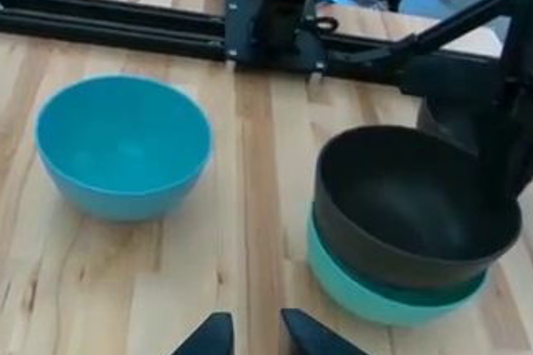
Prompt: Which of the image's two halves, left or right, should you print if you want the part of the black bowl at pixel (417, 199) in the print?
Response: right

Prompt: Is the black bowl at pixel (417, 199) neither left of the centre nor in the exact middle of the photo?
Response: yes

